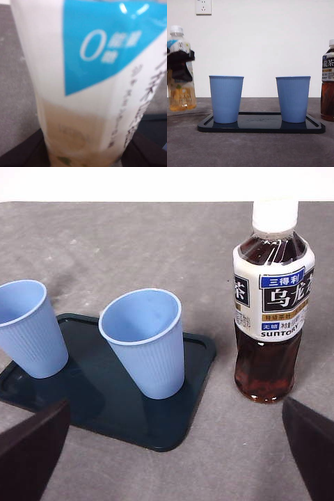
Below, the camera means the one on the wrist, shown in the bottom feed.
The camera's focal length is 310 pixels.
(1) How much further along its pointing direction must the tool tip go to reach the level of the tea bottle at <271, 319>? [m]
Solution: 0.136 m
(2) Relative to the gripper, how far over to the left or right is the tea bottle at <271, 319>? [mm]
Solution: 77 mm to the right
